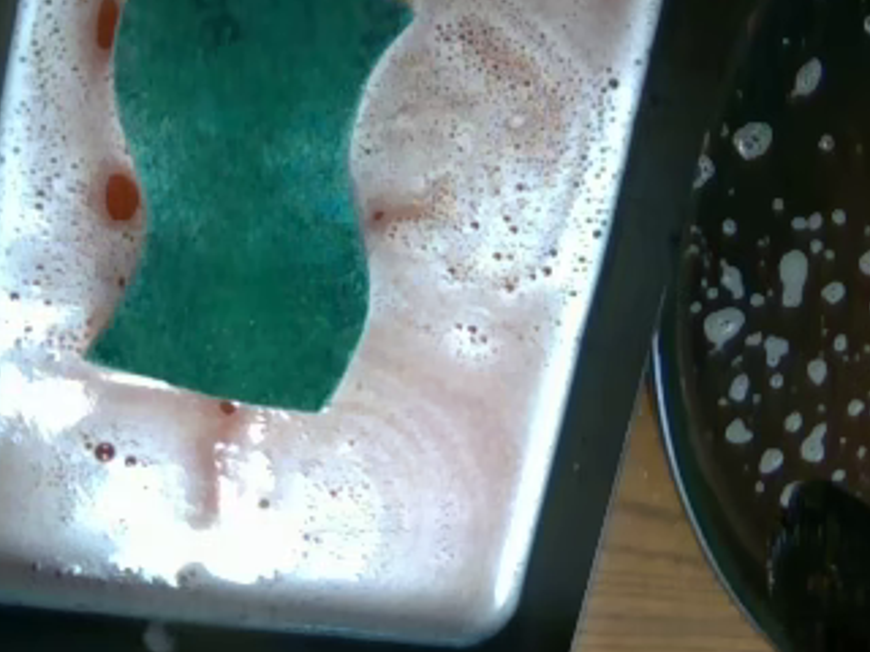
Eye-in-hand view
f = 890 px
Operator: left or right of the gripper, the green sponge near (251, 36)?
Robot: left
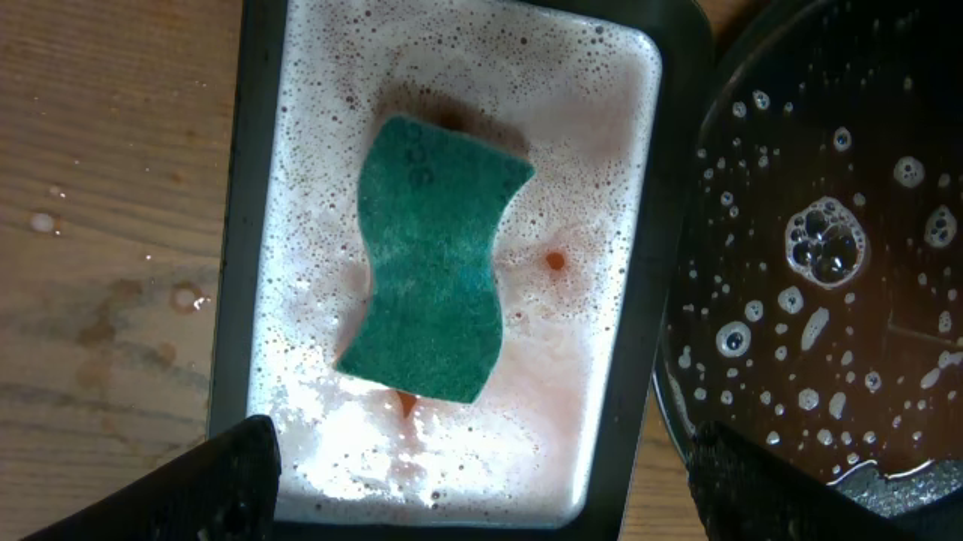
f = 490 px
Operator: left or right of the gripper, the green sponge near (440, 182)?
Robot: left
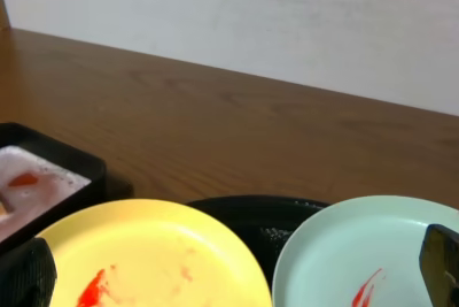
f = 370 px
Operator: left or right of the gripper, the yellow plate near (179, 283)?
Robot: left
